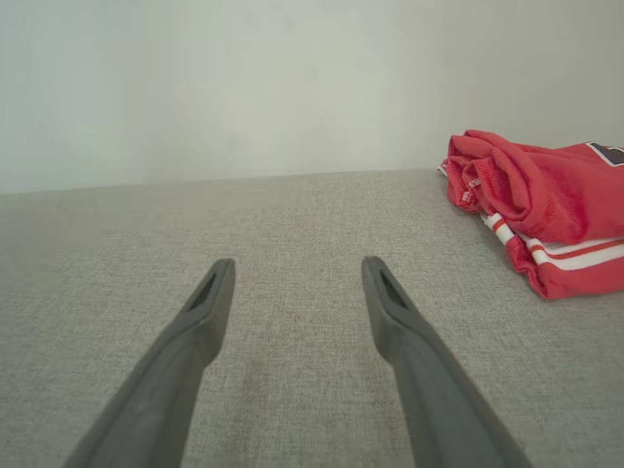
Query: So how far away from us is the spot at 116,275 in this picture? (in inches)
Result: 7.8 inches
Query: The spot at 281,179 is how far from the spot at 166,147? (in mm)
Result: 259 millimetres
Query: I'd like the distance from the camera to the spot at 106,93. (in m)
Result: 0.453 metres
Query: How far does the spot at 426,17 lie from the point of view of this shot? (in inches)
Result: 15.5 inches
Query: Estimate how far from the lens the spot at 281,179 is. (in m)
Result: 0.330 metres
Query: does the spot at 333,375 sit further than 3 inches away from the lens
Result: yes
